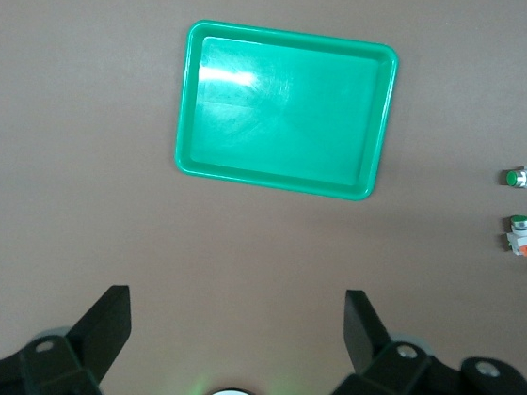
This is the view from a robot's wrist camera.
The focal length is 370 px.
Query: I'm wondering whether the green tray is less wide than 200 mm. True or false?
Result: false
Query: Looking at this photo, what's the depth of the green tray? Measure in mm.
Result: 616 mm
